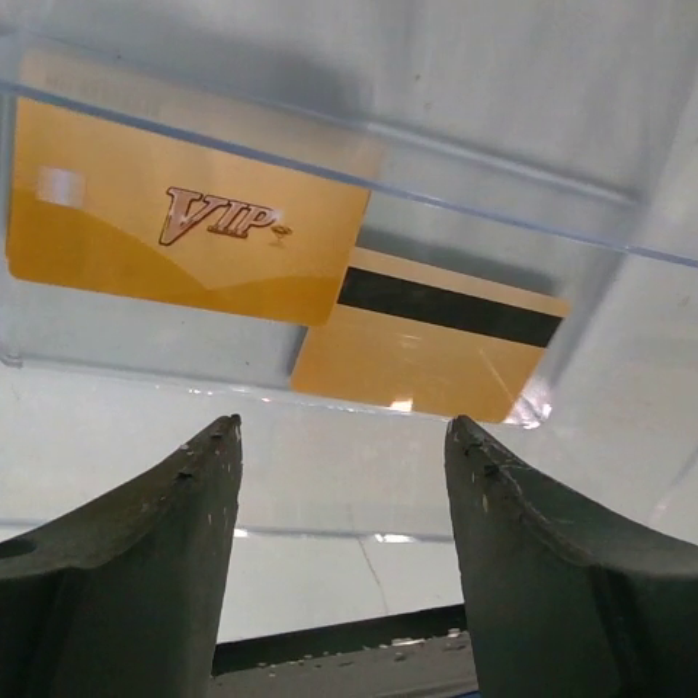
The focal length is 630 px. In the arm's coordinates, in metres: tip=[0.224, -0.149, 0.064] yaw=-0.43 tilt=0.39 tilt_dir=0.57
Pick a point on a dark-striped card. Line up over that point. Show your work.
Dark-striped card: pixel (425, 342)
Going straight down, the gripper lands at: (308, 335)
Error right in the picture ≈ 0.042 m
Error up in the picture ≈ -0.014 m
Picture right, in the arm's axes = (cos(yaw), sin(yaw)) = (cos(-0.43), sin(-0.43)) = (0.909, -0.417)
Picture up, in the arm's axes = (-sin(yaw), cos(yaw)) = (0.417, 0.909)
Move = error right × picture right + error up × picture up = 0.042 × (0.909, -0.417) + (-0.014) × (0.417, 0.909) = (0.032, -0.030) m
Target = tip + move = (0.224, -0.149) + (0.032, -0.030) = (0.256, -0.179) m
Distance to move = √(0.032² + (-0.030)²) = 0.044 m
Already lined up (within 0.02 m)? 0.044 ≥ 0.02, so no
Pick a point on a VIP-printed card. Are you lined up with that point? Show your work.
VIP-printed card: pixel (185, 233)
Going straight down, the gripper lands at: (308, 335)
Error right in the picture ≈ -0.031 m
Error up in the picture ≈ 0.035 m
Picture right, in the arm's axes = (cos(yaw), sin(yaw)) = (cos(-0.43), sin(-0.43)) = (0.909, -0.417)
Picture up, in the arm's axes = (-sin(yaw), cos(yaw)) = (0.417, 0.909)
Move = error right × picture right + error up × picture up = -0.031 × (0.909, -0.417) + 0.035 × (0.417, 0.909) = (-0.014, 0.045) m
Target = tip + move = (0.224, -0.149) + (-0.014, 0.045) = (0.210, -0.104) m
Distance to move = √((-0.014)² + 0.045²) = 0.047 m
Lined up (within 0.02 m)? 0.047 ≥ 0.02, so no
